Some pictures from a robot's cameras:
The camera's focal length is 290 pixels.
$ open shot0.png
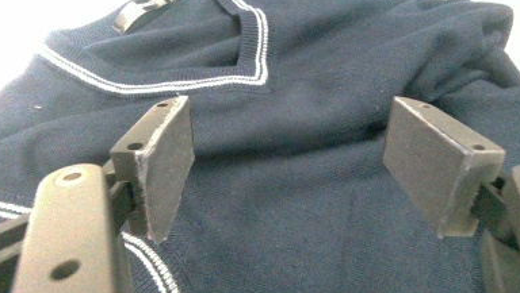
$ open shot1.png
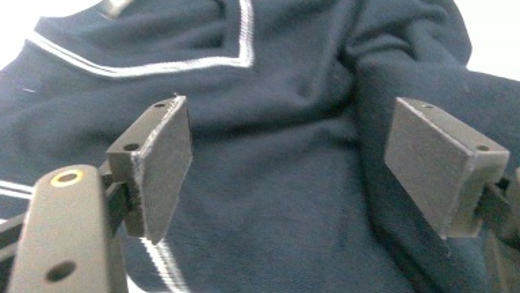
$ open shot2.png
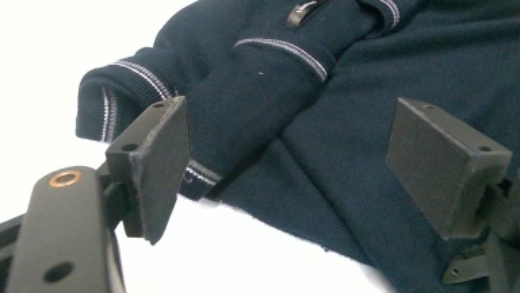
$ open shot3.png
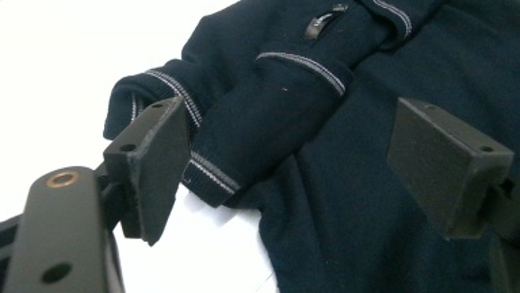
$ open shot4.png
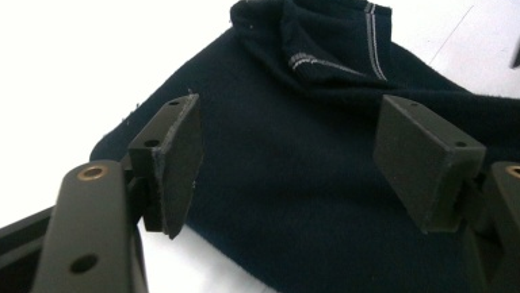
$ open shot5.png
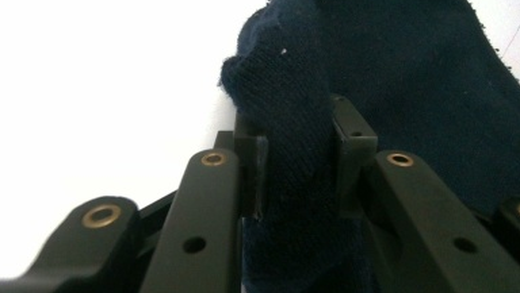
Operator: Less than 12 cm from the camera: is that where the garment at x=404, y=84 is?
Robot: nope
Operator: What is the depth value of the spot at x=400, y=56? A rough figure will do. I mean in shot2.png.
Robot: approx. 27 cm
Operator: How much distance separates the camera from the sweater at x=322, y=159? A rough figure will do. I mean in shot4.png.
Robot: approx. 19 cm
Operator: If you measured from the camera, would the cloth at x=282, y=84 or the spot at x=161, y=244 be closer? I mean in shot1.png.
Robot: the spot at x=161, y=244
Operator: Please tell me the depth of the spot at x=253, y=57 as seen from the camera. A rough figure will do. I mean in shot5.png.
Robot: approx. 10 cm
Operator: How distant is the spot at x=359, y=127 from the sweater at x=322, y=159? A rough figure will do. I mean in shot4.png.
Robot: approx. 4 cm
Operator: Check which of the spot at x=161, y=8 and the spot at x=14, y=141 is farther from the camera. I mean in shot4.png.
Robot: the spot at x=161, y=8
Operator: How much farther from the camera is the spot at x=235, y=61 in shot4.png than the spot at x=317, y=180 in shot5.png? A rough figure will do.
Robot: 13 cm
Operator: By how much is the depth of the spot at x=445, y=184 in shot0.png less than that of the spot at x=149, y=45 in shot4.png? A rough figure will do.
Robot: 18 cm
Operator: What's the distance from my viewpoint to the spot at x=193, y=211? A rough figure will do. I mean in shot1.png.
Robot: approx. 18 cm
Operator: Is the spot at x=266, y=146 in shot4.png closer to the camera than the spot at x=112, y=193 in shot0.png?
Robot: nope
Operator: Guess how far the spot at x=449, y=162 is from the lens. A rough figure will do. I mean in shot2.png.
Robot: approx. 8 cm
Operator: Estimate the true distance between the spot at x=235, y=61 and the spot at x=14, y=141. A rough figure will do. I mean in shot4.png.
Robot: approx. 17 cm
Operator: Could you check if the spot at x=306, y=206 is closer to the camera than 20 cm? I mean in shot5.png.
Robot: yep
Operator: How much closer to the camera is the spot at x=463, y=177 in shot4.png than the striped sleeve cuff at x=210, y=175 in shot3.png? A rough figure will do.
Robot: 11 cm
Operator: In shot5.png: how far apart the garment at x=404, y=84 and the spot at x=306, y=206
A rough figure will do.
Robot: approx. 12 cm
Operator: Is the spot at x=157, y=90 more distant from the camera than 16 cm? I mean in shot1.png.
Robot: yep
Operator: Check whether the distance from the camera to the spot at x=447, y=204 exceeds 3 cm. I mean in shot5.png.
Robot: yep
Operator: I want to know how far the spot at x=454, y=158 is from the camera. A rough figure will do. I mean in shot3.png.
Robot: approx. 8 cm
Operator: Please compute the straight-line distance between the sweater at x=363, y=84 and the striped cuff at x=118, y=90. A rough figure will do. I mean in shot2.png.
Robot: approx. 19 cm
